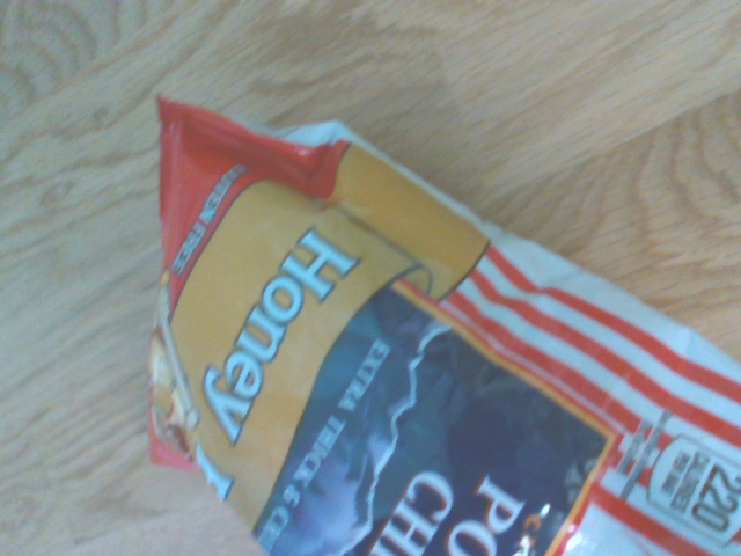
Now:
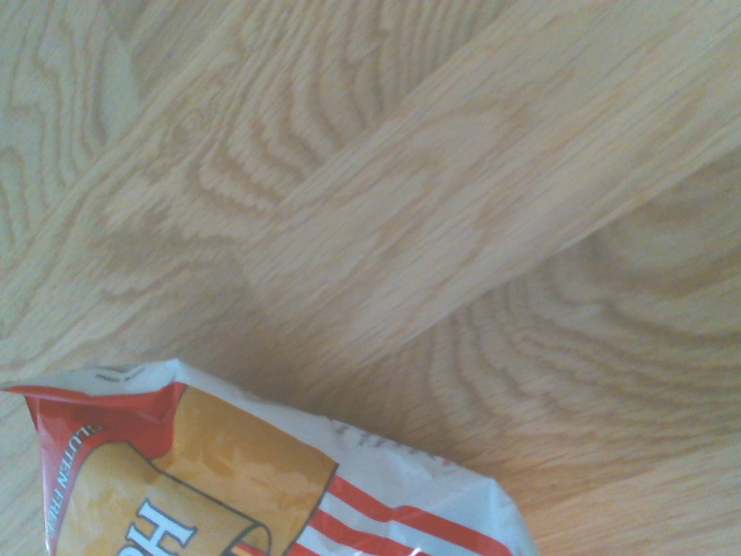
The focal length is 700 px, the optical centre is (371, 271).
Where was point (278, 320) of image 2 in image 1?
[473, 118]
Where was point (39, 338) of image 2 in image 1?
[157, 128]
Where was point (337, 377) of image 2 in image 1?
[531, 177]
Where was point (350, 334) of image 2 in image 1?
[556, 134]
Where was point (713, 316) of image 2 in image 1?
out of view
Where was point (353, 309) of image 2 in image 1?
[567, 109]
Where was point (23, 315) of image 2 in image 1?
[140, 102]
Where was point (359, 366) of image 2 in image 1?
[559, 167]
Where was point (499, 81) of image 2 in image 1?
out of view
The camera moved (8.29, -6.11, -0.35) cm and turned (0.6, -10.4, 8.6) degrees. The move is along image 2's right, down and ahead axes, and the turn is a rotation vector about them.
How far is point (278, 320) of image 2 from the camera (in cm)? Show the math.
Same point in image 1: (473, 118)
Lens distortion: small
Without the rotation = (473, 118) rotated by (-0.6, 10.4, -8.6) degrees = (582, 96)
Disparity in x = 582 - 278 = 304 px
Pixels from centre = 582 - 371 = 211 px
Depth = (focal length * move right - pixels from centre * move ahead) / disparity = (700 * 8.29 - 211 * (-0.35)) / 304 = (5803 - (-73.85)) / 304 = 5876.85 / 304 = 19.3 cm
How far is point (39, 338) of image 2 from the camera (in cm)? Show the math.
Same point in image 1: (157, 128)
Lens distortion: small
Without the rotation = (157, 128) rotated by (-0.6, 10.4, -8.6) degrees = (272, 164)
Disparity in x = 272 - 39 = 233 px
Pixels from centre = 272 - 371 = -99 px
Depth = (focal length * move right - pixels from centre * move ahead) / disparity = (700 * 8.29 - (-99) * (-0.35)) / 233 = (5803 - 34.65) / 233 = 5768.35 / 233 = 24.8 cm
